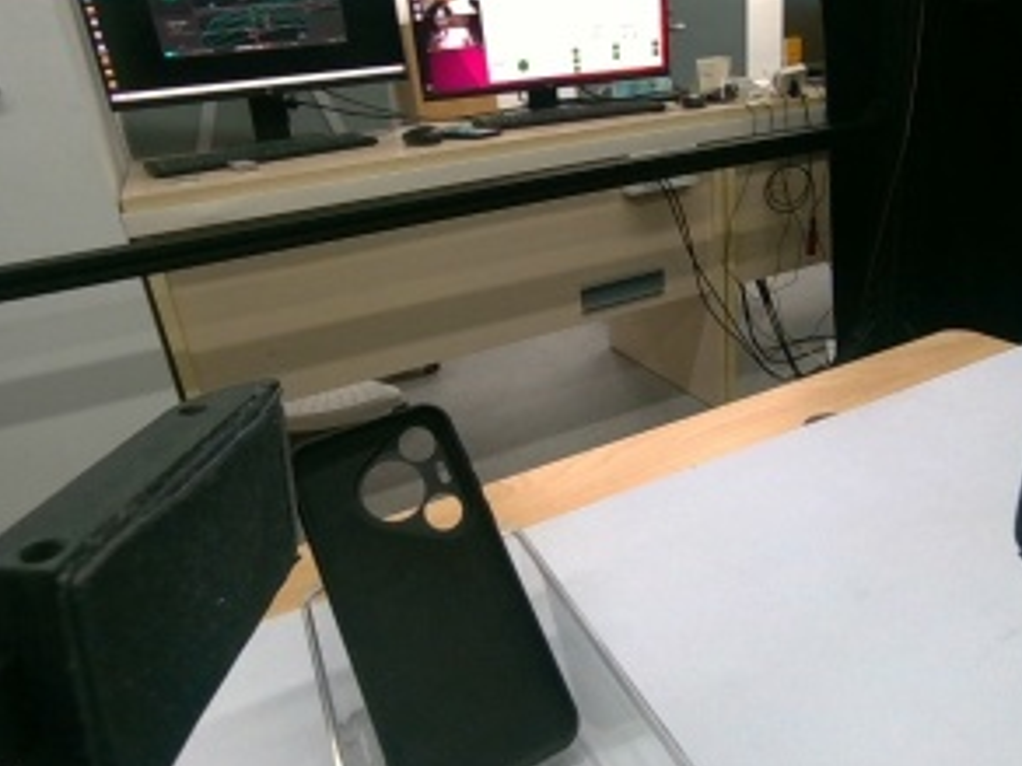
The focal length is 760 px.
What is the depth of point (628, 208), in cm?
161.8
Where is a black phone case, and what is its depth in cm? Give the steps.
Position in the image: (470, 704)
Opposite edges: (339, 634), (513, 569)
Apparent span = √((513 − 339)² + (634 − 569)²) = 186 px
Physical span ≈ 7.8 cm
Distance = focal length × physical span / apparent span = 760 × 7.8 / 186 = 31.9 cm
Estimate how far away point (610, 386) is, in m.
2.145
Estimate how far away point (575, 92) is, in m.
1.928
